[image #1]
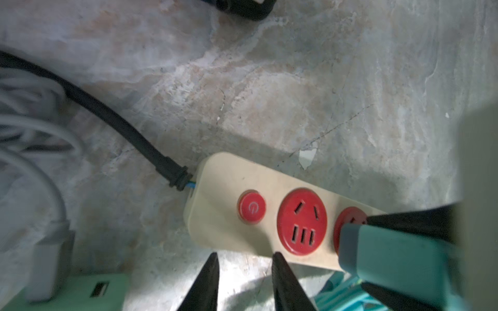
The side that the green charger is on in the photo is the left.
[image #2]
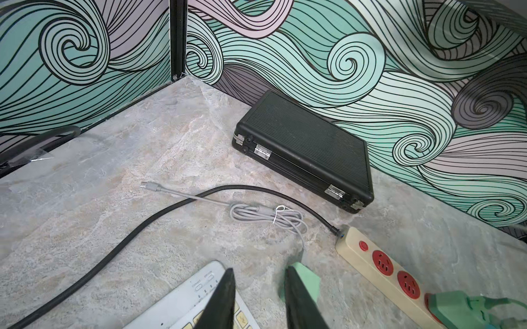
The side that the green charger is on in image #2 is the right.
